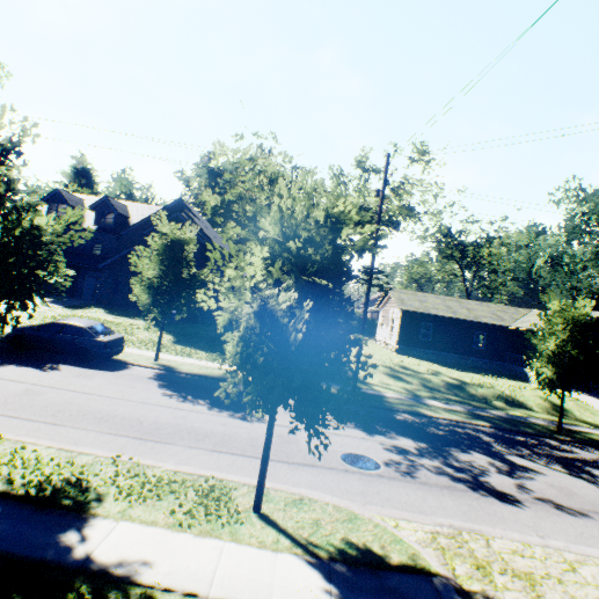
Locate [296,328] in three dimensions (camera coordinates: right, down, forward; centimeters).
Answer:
(-6, 45, 603)

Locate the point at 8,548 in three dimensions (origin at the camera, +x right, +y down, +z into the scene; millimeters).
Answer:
(-4023, 3424, 5318)

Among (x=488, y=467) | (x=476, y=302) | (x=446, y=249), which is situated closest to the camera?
(x=488, y=467)

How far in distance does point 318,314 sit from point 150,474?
5125 millimetres

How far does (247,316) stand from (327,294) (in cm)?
164

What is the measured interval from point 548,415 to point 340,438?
16.3 m

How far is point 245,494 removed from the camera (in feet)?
25.5

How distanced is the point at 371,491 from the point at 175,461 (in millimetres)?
4607

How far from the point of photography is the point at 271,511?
7.33m

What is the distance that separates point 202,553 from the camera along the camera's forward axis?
19.4 ft

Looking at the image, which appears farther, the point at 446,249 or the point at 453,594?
the point at 446,249

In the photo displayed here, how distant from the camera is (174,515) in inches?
263

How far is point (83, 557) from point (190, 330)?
23202mm

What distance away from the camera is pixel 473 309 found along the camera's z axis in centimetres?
3735

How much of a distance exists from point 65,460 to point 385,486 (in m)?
7.20

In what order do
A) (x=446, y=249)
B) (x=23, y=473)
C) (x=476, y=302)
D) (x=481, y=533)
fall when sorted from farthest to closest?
1. (x=446, y=249)
2. (x=476, y=302)
3. (x=481, y=533)
4. (x=23, y=473)

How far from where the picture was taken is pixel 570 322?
1711 cm

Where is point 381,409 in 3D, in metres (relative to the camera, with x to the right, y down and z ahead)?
(3.66, 4.85, 16.98)

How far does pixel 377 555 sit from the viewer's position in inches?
260

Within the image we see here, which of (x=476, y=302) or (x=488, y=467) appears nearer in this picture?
(x=488, y=467)

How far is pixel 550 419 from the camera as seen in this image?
20.9m

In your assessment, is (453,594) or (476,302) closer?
(453,594)

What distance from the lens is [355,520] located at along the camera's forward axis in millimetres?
7524
